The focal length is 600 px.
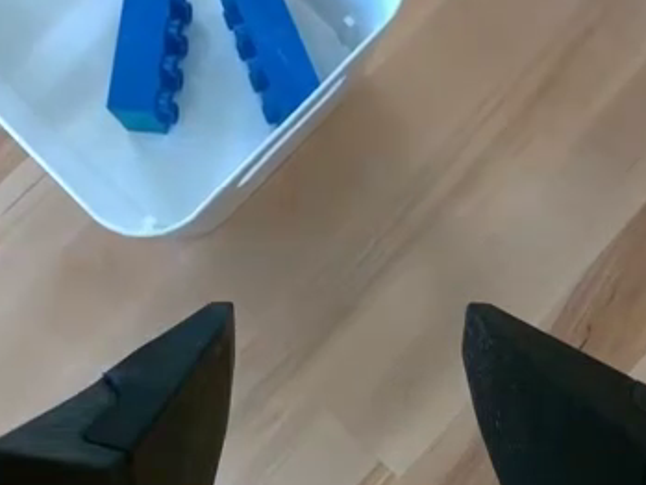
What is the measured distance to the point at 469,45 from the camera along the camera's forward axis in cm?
28.6

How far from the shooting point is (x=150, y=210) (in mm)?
269

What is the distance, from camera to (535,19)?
0.948 feet

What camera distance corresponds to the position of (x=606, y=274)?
0.908 feet

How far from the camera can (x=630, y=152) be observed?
0.930 feet

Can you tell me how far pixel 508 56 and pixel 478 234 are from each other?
87mm

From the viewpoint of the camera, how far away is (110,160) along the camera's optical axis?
0.27 meters

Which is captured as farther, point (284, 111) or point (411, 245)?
point (411, 245)

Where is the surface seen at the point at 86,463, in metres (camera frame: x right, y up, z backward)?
(-0.021, -0.020, -0.053)

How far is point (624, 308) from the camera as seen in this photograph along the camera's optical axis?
0.904ft

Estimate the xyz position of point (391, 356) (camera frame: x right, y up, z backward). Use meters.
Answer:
(0.030, -0.051, -0.270)

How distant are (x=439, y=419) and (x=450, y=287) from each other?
0.191 feet

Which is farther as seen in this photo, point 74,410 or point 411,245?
point 411,245

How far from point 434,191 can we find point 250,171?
0.338 feet

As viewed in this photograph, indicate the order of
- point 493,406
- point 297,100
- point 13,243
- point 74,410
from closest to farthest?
point 74,410
point 493,406
point 297,100
point 13,243

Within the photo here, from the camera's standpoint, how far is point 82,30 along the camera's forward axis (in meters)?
0.28

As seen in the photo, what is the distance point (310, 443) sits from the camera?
10.41 inches

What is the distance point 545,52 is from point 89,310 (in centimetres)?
24.4

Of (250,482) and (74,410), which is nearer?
(74,410)

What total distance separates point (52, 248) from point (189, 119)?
0.09 meters

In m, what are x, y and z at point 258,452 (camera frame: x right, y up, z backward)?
(-0.029, -0.092, -0.263)

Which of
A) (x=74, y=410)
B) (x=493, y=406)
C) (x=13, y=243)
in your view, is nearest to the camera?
(x=74, y=410)
